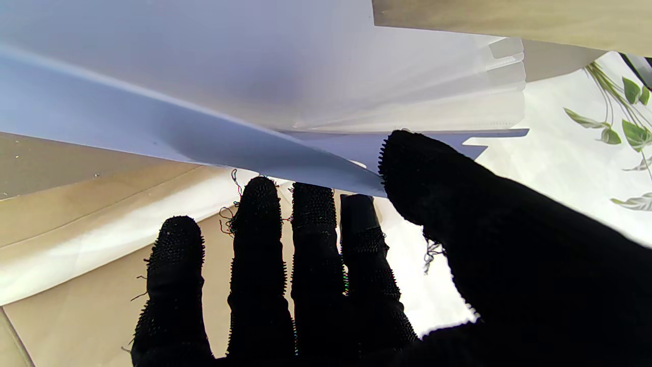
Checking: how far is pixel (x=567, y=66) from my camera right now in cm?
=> Looking through the camera, pixel (x=567, y=66) is about 58.5 centimetres away.
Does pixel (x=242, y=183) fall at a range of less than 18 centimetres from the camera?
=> no
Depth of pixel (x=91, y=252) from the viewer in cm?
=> Seen from the camera, pixel (x=91, y=252) lies at a depth of 37.7 centimetres.
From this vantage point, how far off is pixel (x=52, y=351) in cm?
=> The camera sees pixel (x=52, y=351) at a depth of 33.7 centimetres.
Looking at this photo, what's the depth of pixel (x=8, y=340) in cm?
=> The photo places pixel (x=8, y=340) at a depth of 33.2 centimetres.
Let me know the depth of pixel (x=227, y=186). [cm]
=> The z-distance from the camera to pixel (x=227, y=186) is 41.2 centimetres.
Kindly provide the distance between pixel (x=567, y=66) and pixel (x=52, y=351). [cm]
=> The direct distance between pixel (x=567, y=66) and pixel (x=52, y=351) works out to 100.3 centimetres.
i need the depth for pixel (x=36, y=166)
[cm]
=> In camera coordinates, pixel (x=36, y=166) has a depth of 28.1 centimetres.
